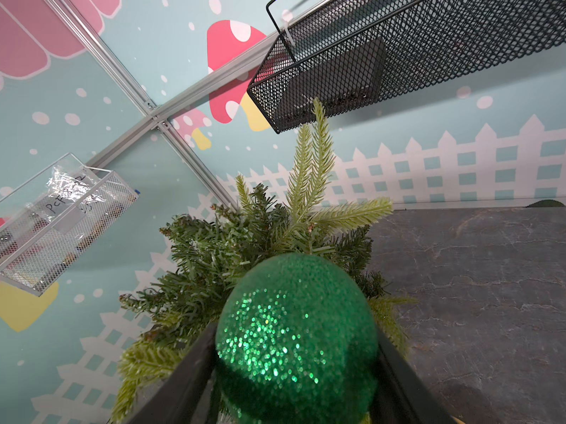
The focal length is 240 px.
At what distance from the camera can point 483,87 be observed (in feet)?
1.203

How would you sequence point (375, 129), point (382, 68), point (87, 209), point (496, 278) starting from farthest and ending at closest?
1. point (87, 209)
2. point (375, 129)
3. point (496, 278)
4. point (382, 68)

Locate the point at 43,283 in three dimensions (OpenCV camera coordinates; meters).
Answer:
(-0.462, 0.129, 0.490)

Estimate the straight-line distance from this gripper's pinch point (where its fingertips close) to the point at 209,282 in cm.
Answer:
10.9

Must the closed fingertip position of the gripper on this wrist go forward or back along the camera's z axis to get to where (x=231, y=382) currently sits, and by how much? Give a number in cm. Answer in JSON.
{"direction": "back", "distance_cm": 2.0}

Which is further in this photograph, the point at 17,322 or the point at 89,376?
the point at 89,376

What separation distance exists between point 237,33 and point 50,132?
1.688 feet

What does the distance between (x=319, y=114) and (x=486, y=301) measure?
40.2 cm

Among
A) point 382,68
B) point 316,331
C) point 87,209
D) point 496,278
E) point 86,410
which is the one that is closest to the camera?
point 316,331

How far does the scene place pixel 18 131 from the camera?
57.0 cm

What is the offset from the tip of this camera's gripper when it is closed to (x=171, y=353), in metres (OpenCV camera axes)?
(-0.066, 0.023, 0.037)

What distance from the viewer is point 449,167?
48.5 centimetres

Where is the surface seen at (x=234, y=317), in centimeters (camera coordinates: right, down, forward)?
(-1.6, 3.3, 8.2)

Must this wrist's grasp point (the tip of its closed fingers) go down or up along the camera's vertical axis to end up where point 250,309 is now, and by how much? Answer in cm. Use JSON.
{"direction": "up", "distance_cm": 1.8}

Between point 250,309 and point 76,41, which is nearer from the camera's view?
point 250,309

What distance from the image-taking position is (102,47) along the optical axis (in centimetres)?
66.8

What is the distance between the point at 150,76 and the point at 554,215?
3.225ft

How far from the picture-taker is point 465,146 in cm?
44.2

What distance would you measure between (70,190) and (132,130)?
0.789 ft

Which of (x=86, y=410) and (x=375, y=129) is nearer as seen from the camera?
(x=375, y=129)

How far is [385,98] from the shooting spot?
280 millimetres

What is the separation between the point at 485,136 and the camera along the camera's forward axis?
415 millimetres

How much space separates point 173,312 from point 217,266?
0.041m

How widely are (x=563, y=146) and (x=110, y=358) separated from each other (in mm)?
1104

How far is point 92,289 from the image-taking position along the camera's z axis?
66.0 centimetres

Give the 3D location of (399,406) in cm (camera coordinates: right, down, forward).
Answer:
(2.9, 4.5, 5.8)

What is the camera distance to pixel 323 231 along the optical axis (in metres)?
0.181
